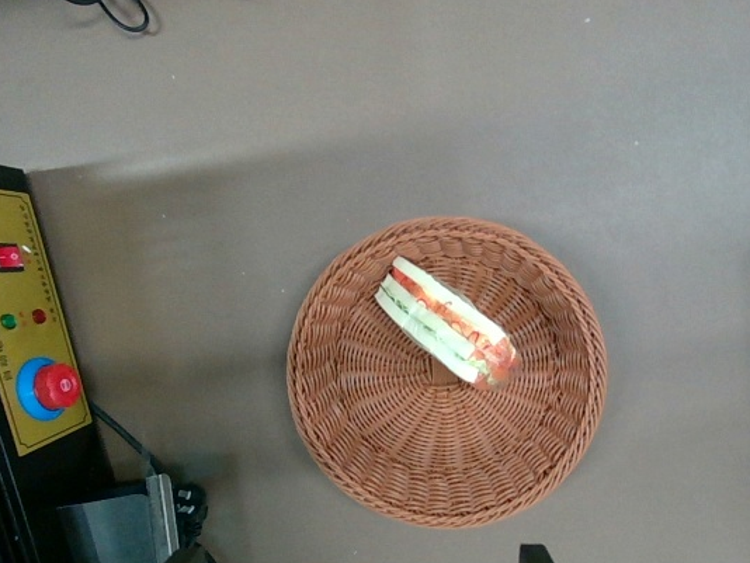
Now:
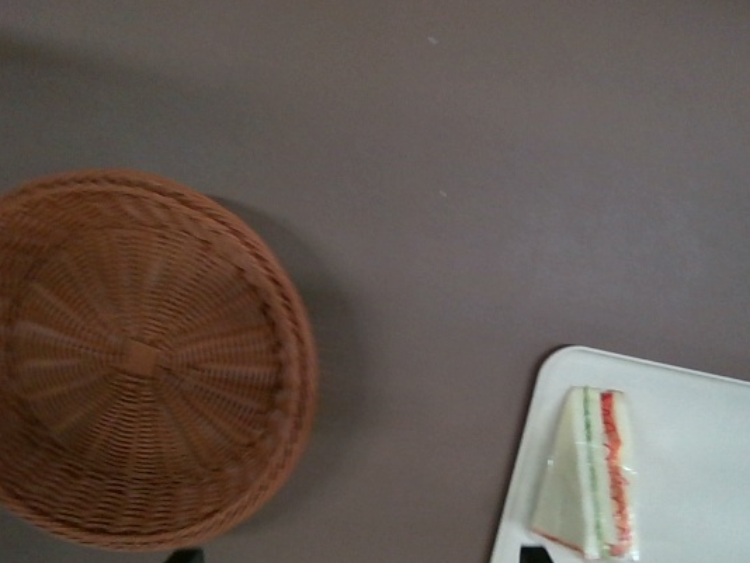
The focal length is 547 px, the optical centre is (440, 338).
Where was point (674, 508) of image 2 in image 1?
out of view
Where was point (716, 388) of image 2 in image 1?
out of view
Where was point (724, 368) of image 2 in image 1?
out of view
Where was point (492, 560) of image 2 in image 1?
out of view
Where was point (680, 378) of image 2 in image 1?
out of view
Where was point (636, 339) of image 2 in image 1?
out of view
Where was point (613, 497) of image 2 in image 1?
out of view
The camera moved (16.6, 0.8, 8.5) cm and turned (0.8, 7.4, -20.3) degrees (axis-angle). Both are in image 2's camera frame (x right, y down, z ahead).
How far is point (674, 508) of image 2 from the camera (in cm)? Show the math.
Match in image 1: out of view, so can't triangulate
Estimated depth ≈ 50.5 cm
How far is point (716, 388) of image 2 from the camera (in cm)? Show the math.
Match in image 1: out of view, so can't triangulate
Estimated depth ≈ 49.1 cm
